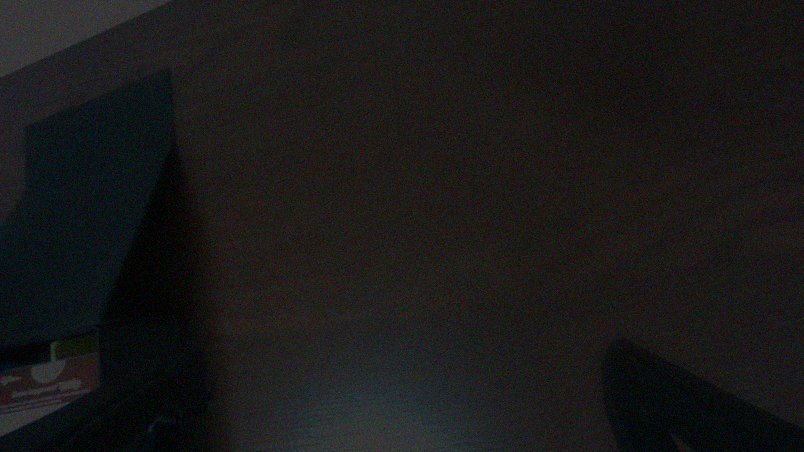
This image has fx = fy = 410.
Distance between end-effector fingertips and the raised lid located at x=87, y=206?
Looks like 40.0 centimeters.

